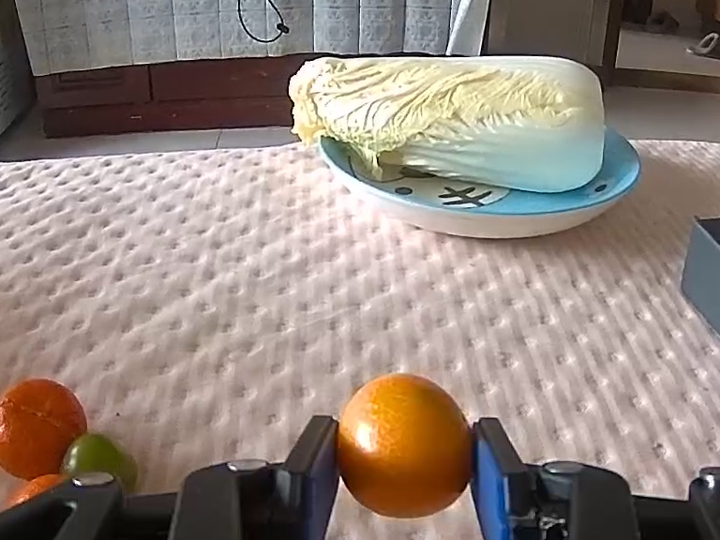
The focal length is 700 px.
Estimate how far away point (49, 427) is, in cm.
22.6
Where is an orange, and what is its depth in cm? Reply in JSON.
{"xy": [405, 438], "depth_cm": 14.0}
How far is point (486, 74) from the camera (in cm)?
40.9
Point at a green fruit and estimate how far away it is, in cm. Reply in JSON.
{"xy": [92, 451], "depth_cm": 22.1}
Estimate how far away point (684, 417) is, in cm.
27.9
